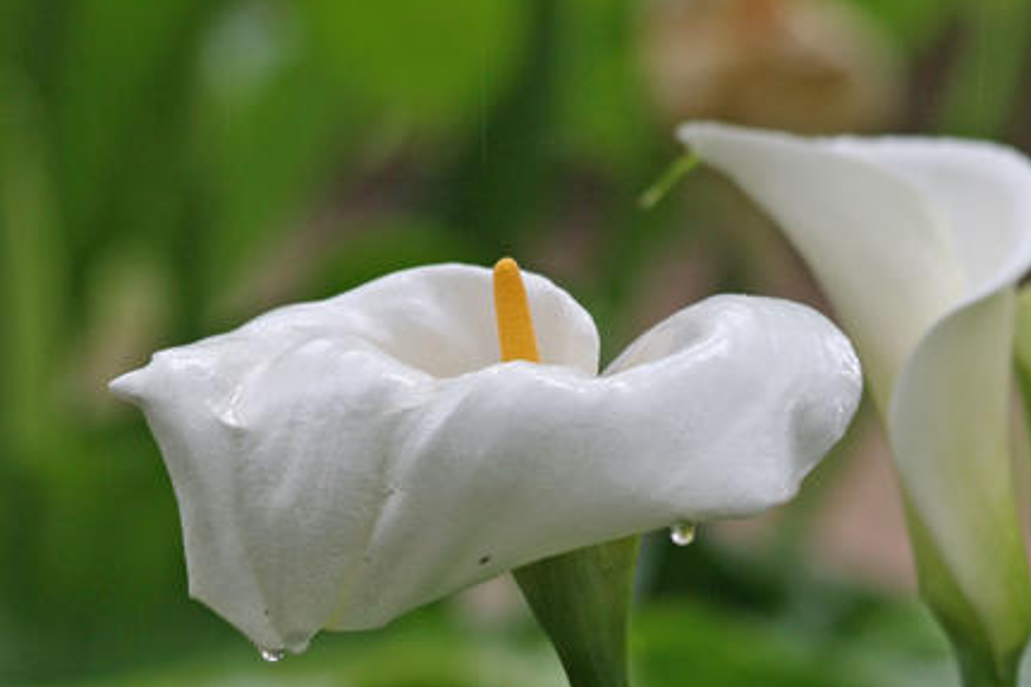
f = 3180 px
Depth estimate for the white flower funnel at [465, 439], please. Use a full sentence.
From the lens, the white flower funnel at [465, 439] is about 54.4 cm away.
